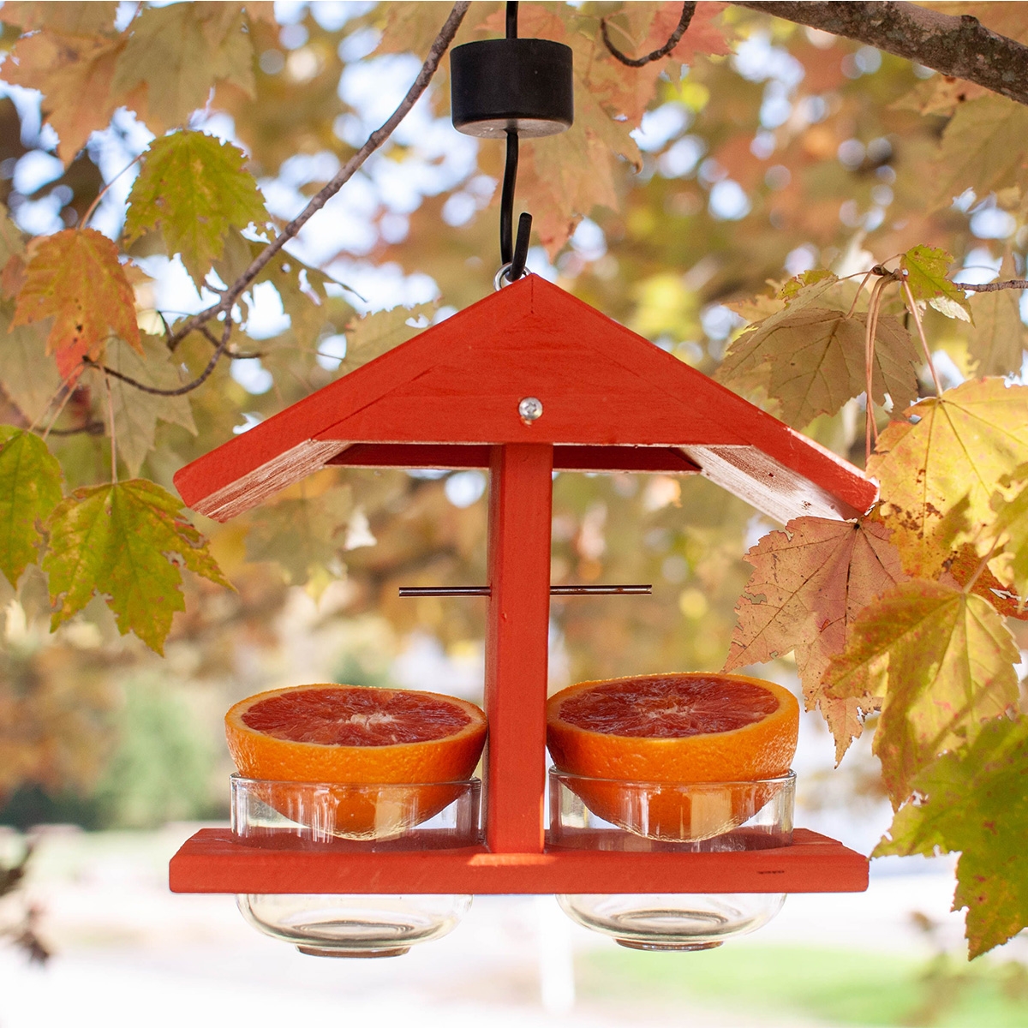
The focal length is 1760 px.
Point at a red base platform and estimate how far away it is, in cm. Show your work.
Location: (513, 869)
Edges: (174, 869), (863, 869)
Apparent size = 863 - 174 = 689 px
Actual size: about 20.2 cm
Distance from the camera = focal length * actual size / apparent size = 1760 * 20.2 / 689 = 51.6 cm
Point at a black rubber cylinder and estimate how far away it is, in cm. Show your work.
Location: (512, 87)
Edges: (451, 87), (574, 87)
Apparent size = 574 - 451 = 123 px
Actual size: about 4.1 cm
Distance from the camera = focal length * actual size / apparent size = 1760 * 4.1 / 123 = 58.7 cm
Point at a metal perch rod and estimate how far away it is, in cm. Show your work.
Location: (552, 591)
Edges: (400, 591), (651, 589)
Apparent size = sqrt((651 - 400)^2 + (591 - 589)^2) = 251 px
Actual size: about 8.2 cm
Distance from the camera = focal length * actual size / apparent size = 1760 * 8.2 / 251 = 57.5 cm
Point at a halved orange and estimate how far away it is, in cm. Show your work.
Location: (359, 750)
Edges: (225, 734), (476, 762)
Apparent size = sqrt((476 - 225)^2 + (762 - 734)^2) = 253 px
Actual size: about 7.7 cm
Distance from the camera = focal length * actual size / apparent size = 1760 * 7.7 / 253 = 53.6 cm
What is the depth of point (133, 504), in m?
0.589
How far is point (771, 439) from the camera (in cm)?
53.0
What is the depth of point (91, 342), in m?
0.635
